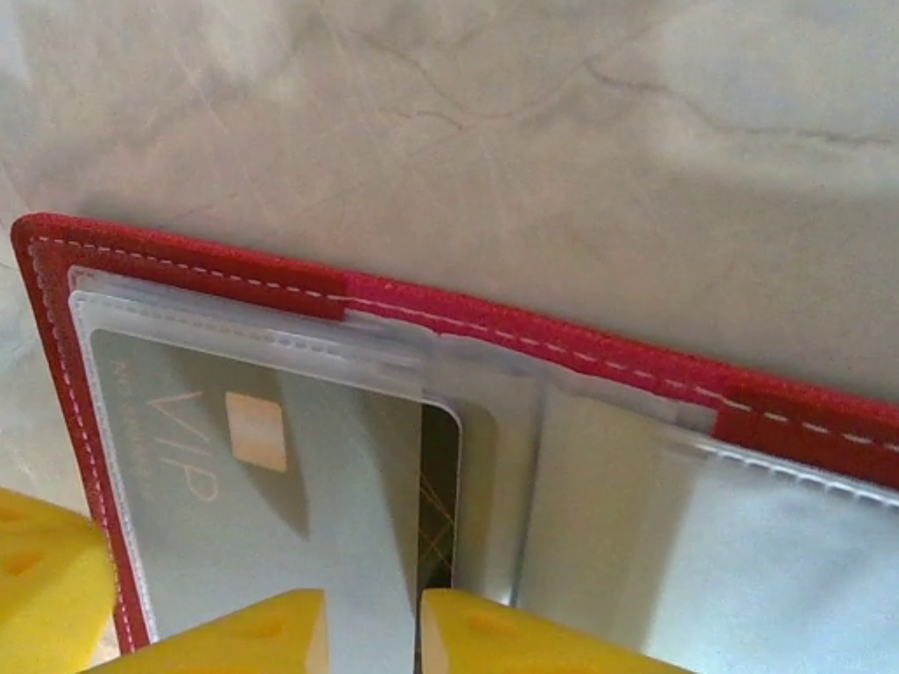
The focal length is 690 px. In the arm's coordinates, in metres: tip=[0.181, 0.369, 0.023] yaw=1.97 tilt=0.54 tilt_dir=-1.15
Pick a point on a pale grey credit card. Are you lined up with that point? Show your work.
Pale grey credit card: at (264, 480)
Spot straight below the gripper: (397, 593)
Offset right in the image: about -0.022 m
Offset up in the image: about 0.012 m
Image right, in the arm's axes = (cos(yaw), sin(yaw)) = (cos(1.97), sin(1.97)) = (-0.389, 0.921)
Image up, in the arm's axes = (-sin(yaw), cos(yaw)) = (-0.921, -0.389)
Move = offset right * image right + offset up * image up = -0.022 * (-0.389, 0.921) + 0.012 * (-0.921, -0.389) = (-0.002, -0.025) m
New position = tip + move = (0.181, 0.369) + (-0.002, -0.025) = (0.179, 0.344) m
Length of the move = sqrt((-0.002)^2 + (-0.025)^2) = 0.025 m
Lined up (within 0.02 m)? 0.025 >= 0.02, so no
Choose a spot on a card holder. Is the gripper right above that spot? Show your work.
Card holder: at (719, 519)
Spot straight below the gripper: (397, 593)
Offset right in the image: about 0.036 m
Offset up in the image: about 0.028 m
Image right, in the arm's axes = (cos(yaw), sin(yaw)) = (cos(1.97), sin(1.97)) = (-0.389, 0.921)
Image up, in the arm's axes = (-sin(yaw), cos(yaw)) = (-0.921, -0.389)
Move = offset right * image right + offset up * image up = 0.036 * (-0.389, 0.921) + 0.028 * (-0.921, -0.389) = (-0.040, 0.022) m
New position = tip + move = (0.181, 0.369) + (-0.040, 0.022) = (0.141, 0.391) m
Length of the move = sqrt((-0.040)^2 + 0.022^2) = 0.046 m
Lined up (within 0.02 m)? 0.046 >= 0.02, so no
